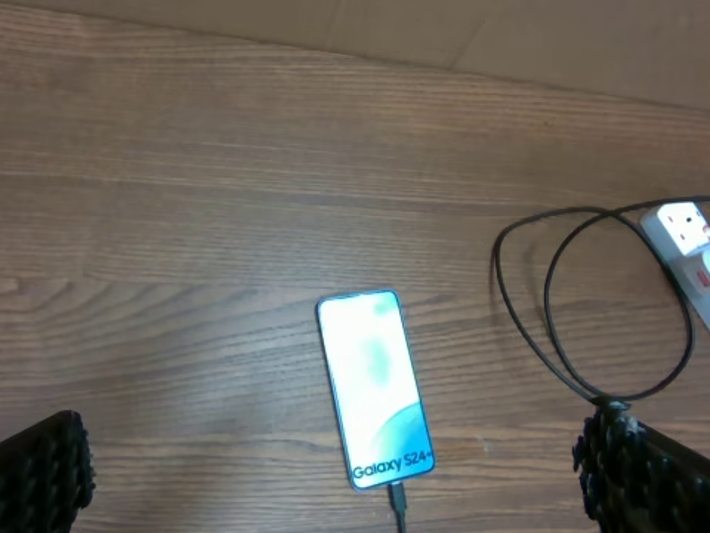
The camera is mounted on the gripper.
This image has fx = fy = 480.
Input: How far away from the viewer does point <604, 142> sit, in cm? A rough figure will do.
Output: 58 cm
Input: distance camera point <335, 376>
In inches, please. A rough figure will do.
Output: 16 in
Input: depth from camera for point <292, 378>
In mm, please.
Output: 398 mm
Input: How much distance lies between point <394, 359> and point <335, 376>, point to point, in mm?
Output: 55 mm
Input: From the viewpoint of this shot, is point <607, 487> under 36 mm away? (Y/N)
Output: N
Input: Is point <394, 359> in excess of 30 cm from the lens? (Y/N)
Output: Y
